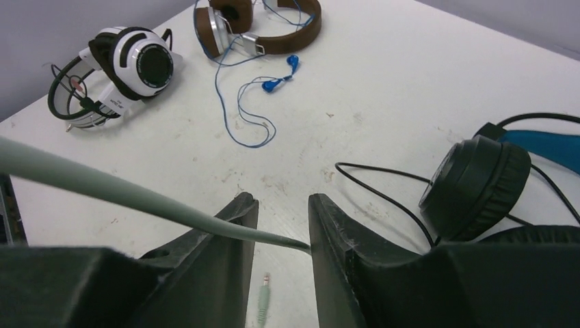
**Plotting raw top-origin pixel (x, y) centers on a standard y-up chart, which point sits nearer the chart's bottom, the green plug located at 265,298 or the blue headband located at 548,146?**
the blue headband

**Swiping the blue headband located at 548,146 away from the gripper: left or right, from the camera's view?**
right

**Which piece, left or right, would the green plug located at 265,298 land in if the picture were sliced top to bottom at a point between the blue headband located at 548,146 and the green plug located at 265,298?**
left

